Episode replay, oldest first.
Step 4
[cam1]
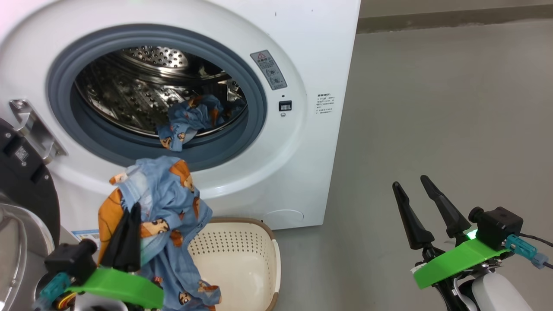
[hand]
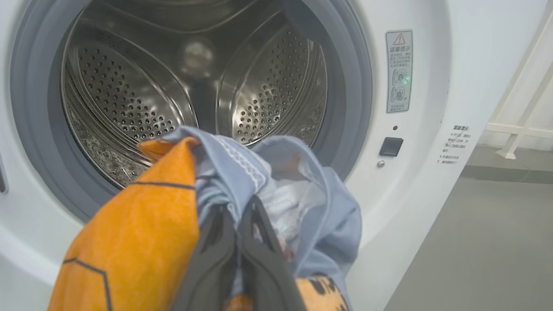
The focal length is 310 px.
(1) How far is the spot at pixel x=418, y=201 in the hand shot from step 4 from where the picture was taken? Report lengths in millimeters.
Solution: 384mm.
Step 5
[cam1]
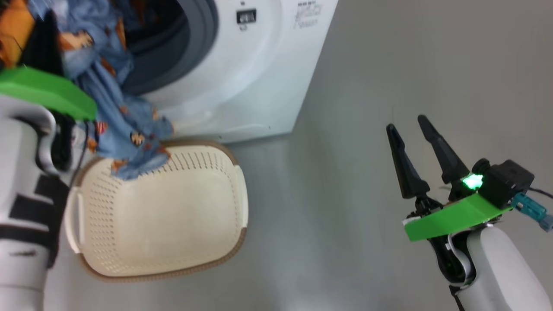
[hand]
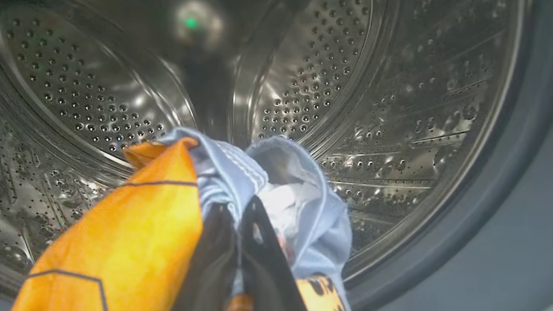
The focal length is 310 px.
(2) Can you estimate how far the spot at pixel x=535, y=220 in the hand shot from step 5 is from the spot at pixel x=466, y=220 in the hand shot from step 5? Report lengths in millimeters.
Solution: 36mm.
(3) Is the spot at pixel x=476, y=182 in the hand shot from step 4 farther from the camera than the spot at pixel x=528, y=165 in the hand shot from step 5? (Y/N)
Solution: Y.
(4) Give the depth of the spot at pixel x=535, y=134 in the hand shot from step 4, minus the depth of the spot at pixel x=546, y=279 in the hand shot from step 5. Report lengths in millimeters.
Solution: 1291mm.
